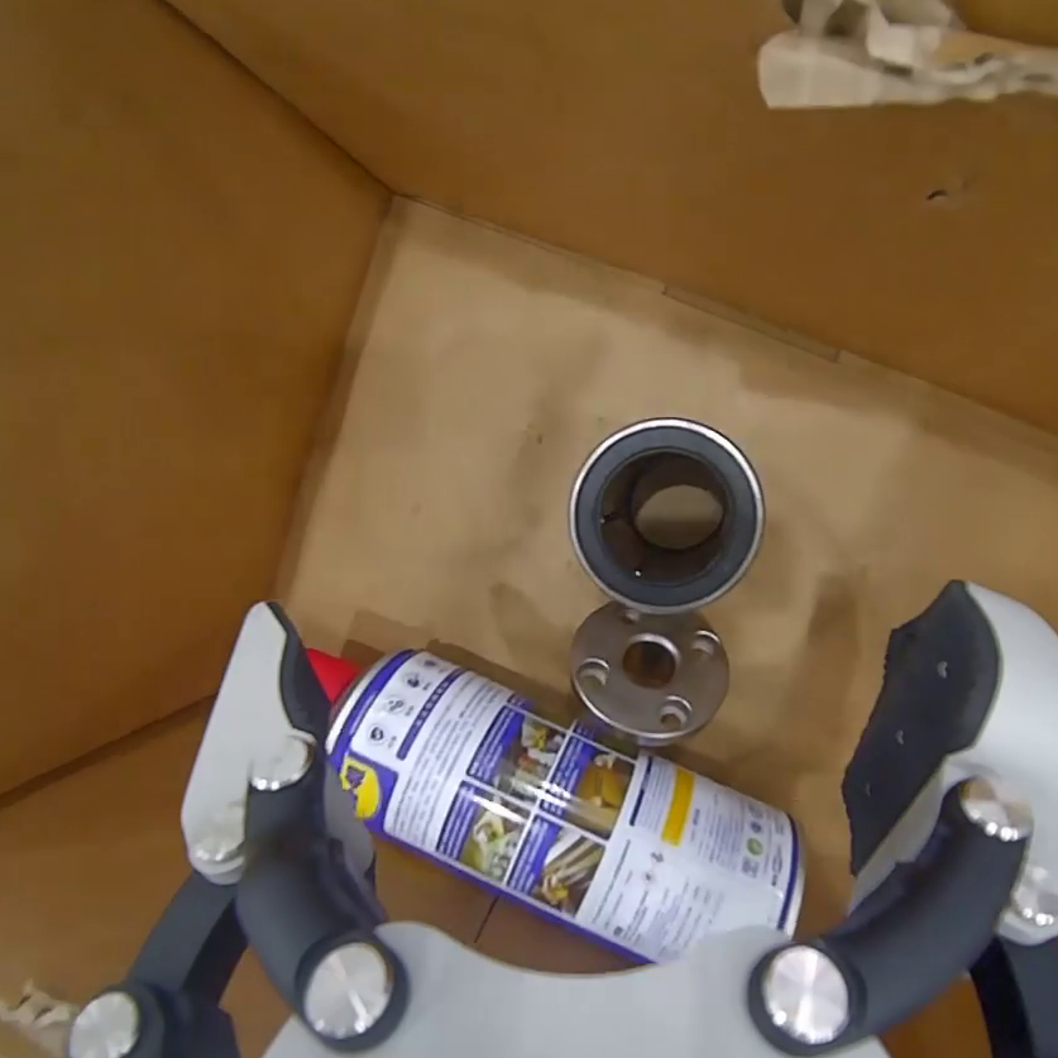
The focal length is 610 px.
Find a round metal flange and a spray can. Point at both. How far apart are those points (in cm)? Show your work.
Round metal flange: pixel (651, 680), depth ≈ 20.8 cm
Spray can: pixel (574, 814), depth ≈ 18.8 cm
Gap in the image plane ≈ 4.6 cm
Depth gap = 20.8 - 18.8 = 2.0 cm
Straight-line distance = √(gap in the image plane² + depth gap²) = √(4.6² + 2.0²) = 5.0 cm
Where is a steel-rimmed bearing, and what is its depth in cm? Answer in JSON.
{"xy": [666, 510], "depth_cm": 21.2}
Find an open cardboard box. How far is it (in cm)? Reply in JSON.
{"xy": [72, 437], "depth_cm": 14.9}
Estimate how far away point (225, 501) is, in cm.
21.0
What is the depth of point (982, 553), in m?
0.207
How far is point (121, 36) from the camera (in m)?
0.117
